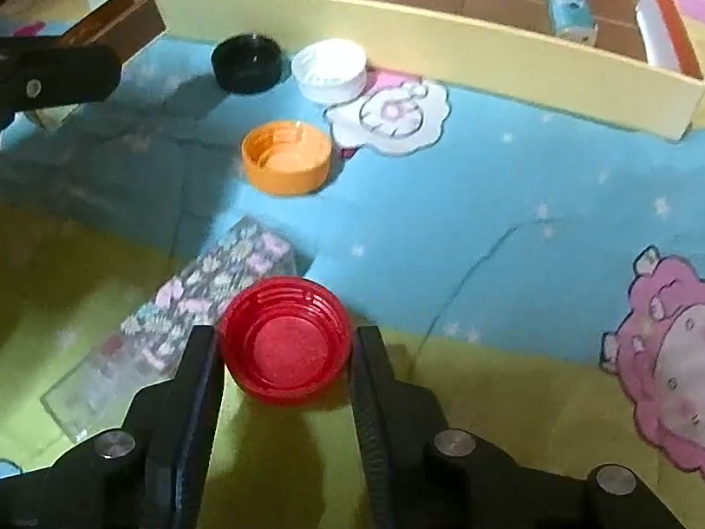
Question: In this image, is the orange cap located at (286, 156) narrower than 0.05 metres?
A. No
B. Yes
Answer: B.

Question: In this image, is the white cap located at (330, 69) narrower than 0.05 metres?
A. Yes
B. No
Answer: A.

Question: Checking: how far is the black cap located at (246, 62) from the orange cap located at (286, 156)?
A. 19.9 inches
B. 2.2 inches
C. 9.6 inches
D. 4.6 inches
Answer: B.

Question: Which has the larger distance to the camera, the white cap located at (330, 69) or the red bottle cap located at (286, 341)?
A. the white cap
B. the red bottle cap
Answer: A.

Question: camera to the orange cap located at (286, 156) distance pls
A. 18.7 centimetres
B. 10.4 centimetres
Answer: A.

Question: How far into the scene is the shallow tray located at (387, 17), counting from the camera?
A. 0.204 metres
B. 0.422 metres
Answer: A.

